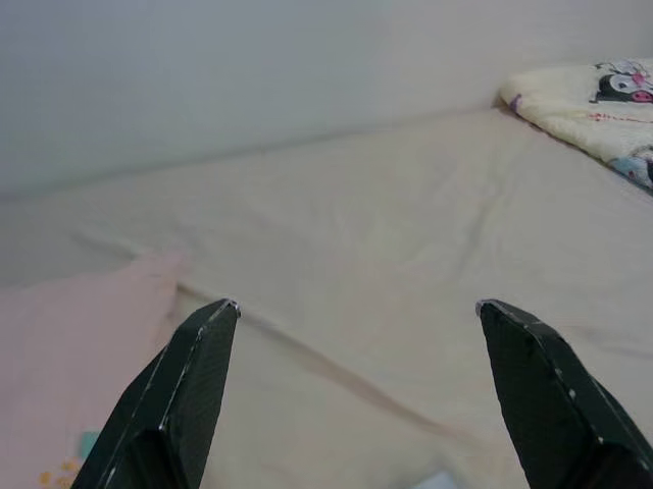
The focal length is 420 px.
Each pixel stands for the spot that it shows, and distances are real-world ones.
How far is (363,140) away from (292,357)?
1.936ft

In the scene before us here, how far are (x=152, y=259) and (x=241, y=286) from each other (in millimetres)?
137

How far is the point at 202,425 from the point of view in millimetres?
85

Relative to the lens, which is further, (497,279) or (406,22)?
(406,22)

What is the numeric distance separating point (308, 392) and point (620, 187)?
0.743 m

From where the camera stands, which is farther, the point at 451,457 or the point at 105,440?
the point at 451,457

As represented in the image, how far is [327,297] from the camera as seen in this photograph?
0.607m

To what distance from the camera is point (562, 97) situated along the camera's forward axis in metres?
1.020

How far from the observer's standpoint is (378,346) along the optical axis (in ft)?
1.782

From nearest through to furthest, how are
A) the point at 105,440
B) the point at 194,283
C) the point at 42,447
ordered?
the point at 105,440
the point at 42,447
the point at 194,283

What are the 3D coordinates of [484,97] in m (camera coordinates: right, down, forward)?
(0.405, -0.389, 1.089)

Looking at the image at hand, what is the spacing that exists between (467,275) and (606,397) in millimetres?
590

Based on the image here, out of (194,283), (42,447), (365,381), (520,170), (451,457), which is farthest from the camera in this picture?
(520,170)

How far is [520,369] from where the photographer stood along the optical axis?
0.091m

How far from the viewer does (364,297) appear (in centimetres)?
60.6

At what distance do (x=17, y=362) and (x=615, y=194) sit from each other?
97.5 centimetres

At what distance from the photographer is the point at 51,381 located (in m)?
0.400

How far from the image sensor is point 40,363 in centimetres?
41.3

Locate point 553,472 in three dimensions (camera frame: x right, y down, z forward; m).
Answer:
(0.041, 0.041, 0.076)

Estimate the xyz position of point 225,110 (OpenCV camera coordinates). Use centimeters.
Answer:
(-21.4, -28.0, 86.4)

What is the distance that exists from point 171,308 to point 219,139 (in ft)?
1.474

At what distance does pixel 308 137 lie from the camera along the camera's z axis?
966mm
